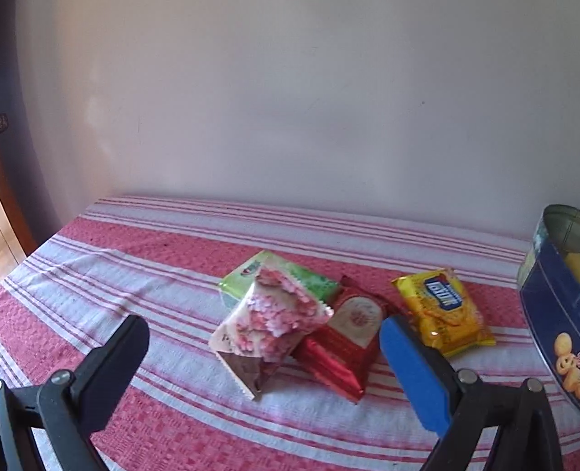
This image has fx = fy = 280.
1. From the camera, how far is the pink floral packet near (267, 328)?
5.7 in
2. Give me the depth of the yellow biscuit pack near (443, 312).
6.7 in
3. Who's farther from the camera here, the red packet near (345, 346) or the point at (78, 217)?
The point at (78, 217)
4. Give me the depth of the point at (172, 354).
6.6 in
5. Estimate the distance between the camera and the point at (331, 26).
8.8 in
